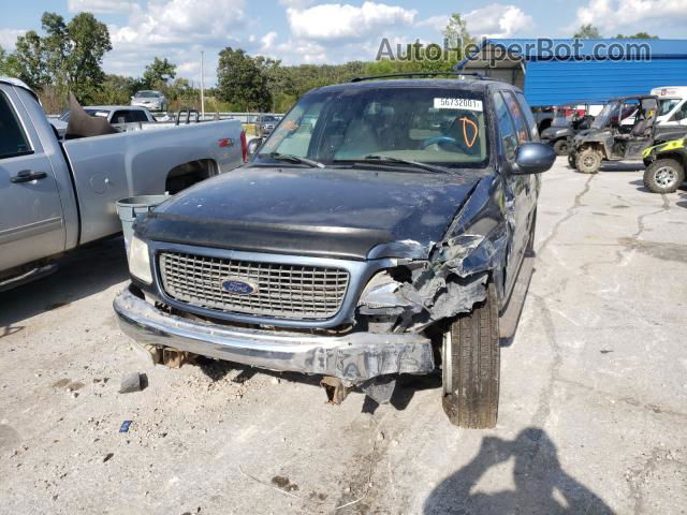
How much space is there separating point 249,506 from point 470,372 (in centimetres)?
125

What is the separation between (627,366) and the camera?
3936mm

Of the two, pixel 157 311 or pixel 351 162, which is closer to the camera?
pixel 157 311

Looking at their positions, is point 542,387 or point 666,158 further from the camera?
point 666,158

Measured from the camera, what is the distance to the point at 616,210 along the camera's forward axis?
31.6 ft

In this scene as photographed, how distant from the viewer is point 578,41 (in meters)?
28.0

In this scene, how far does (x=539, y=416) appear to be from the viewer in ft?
10.8

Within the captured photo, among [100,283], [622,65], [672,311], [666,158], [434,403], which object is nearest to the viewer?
[434,403]

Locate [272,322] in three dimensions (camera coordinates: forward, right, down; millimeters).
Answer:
(2756, -342, 311)

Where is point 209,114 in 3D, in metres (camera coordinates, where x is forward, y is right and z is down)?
(33.53, -7.78, -8.35)

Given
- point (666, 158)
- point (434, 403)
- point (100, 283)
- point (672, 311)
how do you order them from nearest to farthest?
point (434, 403), point (672, 311), point (100, 283), point (666, 158)

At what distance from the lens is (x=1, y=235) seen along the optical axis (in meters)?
4.45

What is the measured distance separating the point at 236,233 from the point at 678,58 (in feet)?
103

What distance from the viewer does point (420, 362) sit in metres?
2.62

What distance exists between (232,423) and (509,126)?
2895mm

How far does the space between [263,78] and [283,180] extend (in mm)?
45966

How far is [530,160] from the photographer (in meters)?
3.69

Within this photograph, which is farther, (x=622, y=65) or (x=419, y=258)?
(x=622, y=65)

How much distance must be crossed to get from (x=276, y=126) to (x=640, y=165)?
1478 centimetres

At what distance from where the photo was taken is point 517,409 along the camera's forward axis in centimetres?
338

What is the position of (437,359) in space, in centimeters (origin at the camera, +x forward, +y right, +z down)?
(315, 51, 56)

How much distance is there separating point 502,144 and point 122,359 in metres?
3.04

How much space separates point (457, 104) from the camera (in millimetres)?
4008
